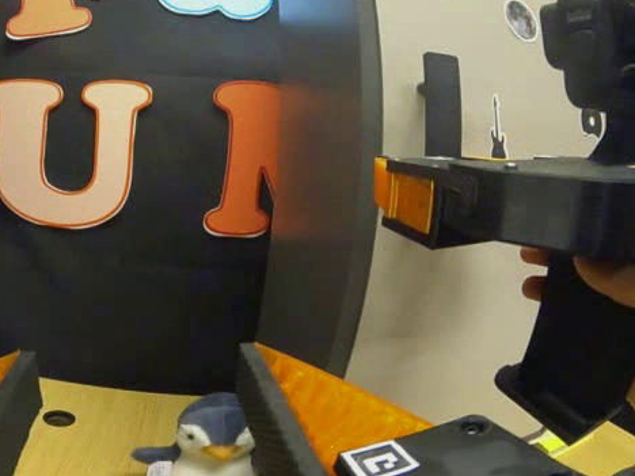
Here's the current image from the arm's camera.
**What distance separates point (102, 445) from the penguin plush toy located at (205, 473)? I need it in centimeters.**
23.8 cm.

**Give me the range from the camera to point (130, 37). I need it in centimeters.**
64.5 cm.

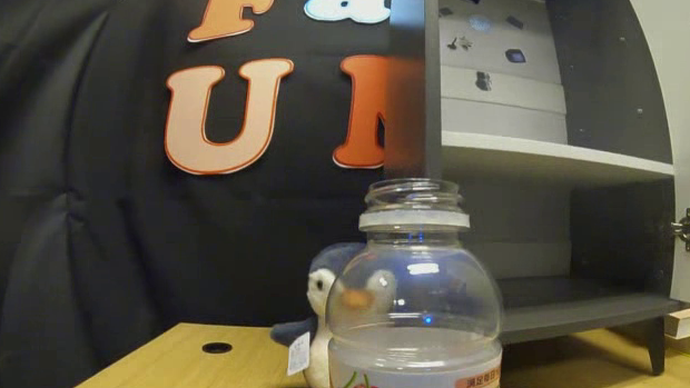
**What distance separates the dark cabinet located at (524, 112) from point (656, 225)? I need it in centimeters.**
34.5 cm.

**Give me the range from the camera to the dark cabinet located at (524, 112). I need it in centimeters.**
59.5 cm.

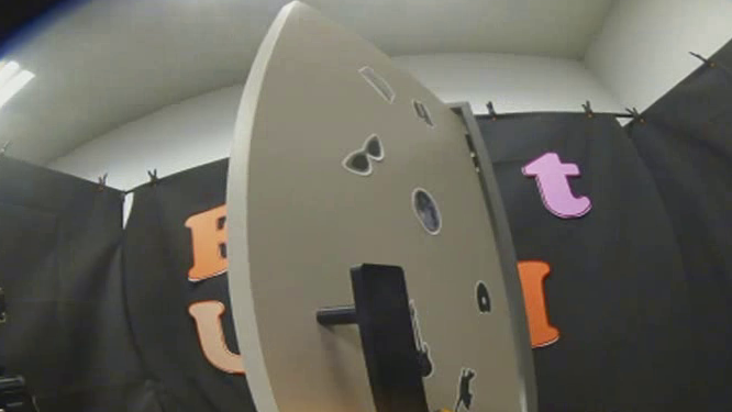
**What distance separates the black door handle located at (389, 359) from point (653, 318)? I need it in centimeters.**
104.3 cm.

**Give me the range from the camera to the black door handle located at (389, 359). I need it in centimeters.**
11.2 cm.

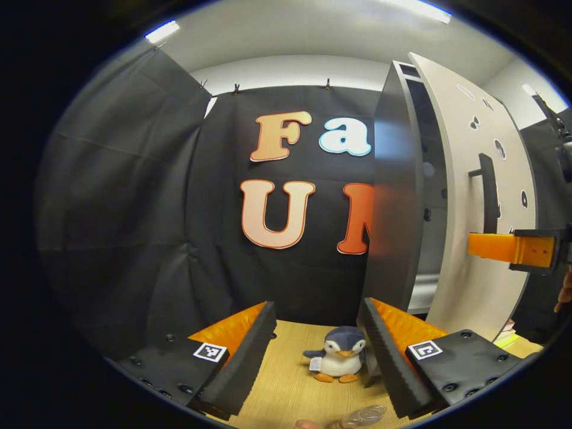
**What distance separates the plush penguin located at (339, 355) from point (253, 305)? I need it in centimeters.**
53.4 cm.

**Give me the range from the camera to point (194, 286). I need it in centimeters.**
76.2 cm.

